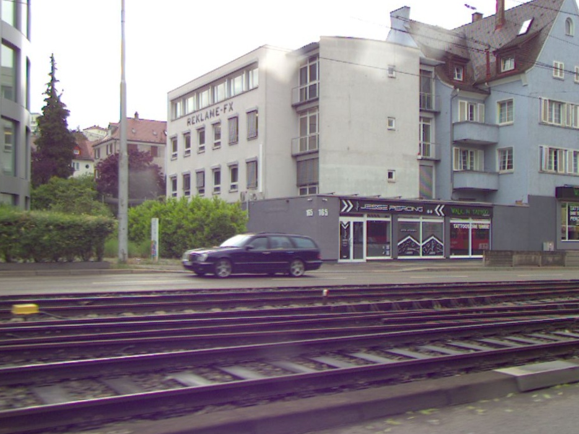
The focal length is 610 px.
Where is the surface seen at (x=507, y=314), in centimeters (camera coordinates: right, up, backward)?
(352, -153, -1026)

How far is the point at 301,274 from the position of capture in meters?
19.9

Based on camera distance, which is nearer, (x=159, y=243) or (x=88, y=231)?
(x=88, y=231)

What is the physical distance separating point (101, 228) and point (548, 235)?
31894 millimetres

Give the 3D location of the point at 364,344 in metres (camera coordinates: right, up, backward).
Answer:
(0.98, -1.62, -8.17)

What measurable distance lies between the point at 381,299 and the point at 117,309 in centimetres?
521

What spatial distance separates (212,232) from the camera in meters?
28.4

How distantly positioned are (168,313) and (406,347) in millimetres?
3877

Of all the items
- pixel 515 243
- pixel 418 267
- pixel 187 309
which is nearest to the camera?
pixel 187 309

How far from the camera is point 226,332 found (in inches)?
311

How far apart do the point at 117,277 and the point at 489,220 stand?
2738 cm

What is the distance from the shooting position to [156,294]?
13117 millimetres

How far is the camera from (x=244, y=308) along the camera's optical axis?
10571 mm

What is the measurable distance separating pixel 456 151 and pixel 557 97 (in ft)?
25.0

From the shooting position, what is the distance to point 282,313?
9925 millimetres

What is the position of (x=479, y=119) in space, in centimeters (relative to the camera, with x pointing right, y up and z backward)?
(1232, 609, -4135)

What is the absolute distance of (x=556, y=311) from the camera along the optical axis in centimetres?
1100

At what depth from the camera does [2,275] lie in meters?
16.8

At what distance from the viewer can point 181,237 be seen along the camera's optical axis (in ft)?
98.0

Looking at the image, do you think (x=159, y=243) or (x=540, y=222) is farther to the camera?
(x=540, y=222)

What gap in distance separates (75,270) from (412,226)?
809 inches

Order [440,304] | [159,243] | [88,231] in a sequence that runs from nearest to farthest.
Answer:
[440,304] < [88,231] < [159,243]

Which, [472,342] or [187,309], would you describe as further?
[187,309]
